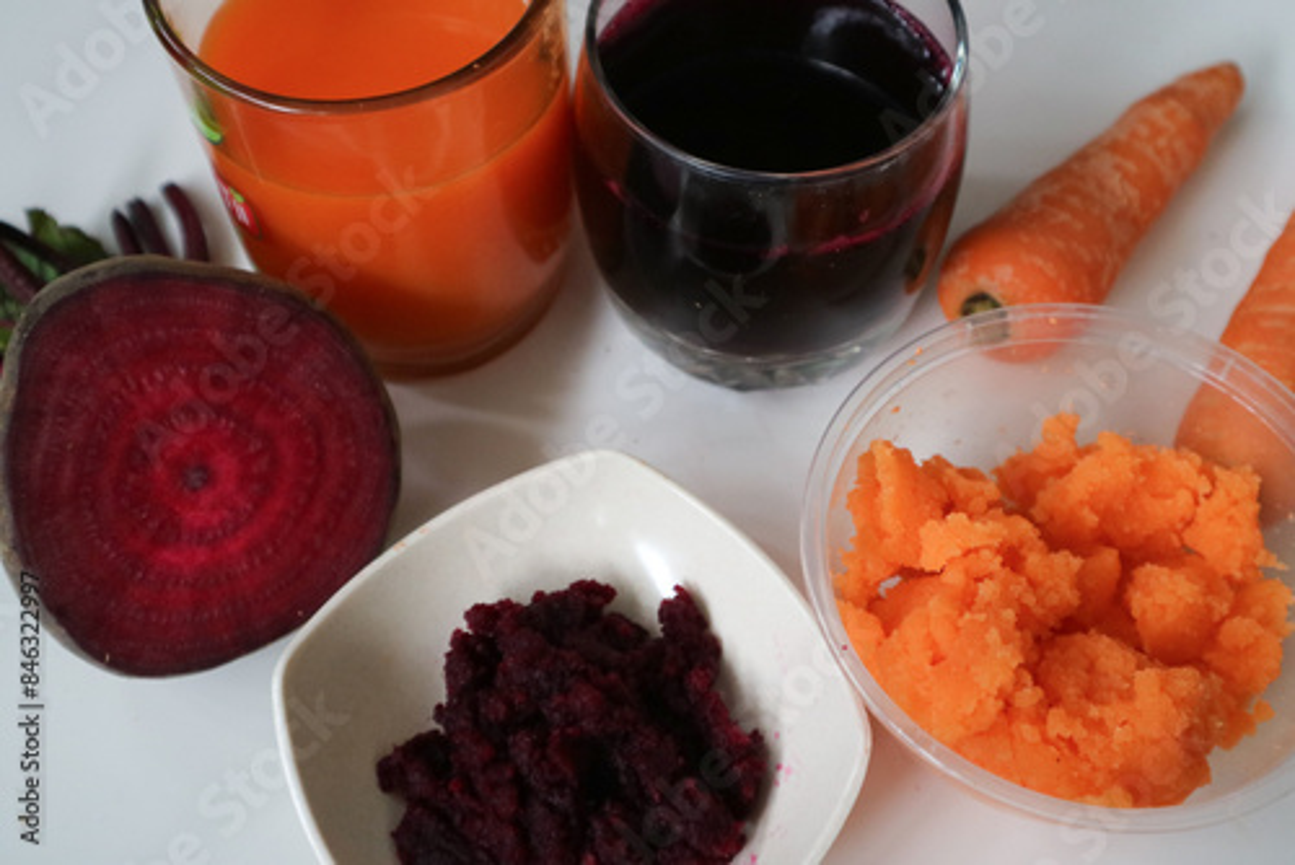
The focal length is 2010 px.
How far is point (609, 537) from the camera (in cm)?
49.1
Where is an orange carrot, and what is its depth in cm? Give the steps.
Location: (1091, 203)
Endpoints: (949, 317), (1241, 76)
Apparent span = √((1241 − 949)² + (317 − 76)²) = 379 px
Physical span ≈ 10.0 cm
Distance = focal length × physical span / apparent span = 2010 × 10.0 / 379 = 53.0 cm
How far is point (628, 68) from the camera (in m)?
0.482
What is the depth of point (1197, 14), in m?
0.580
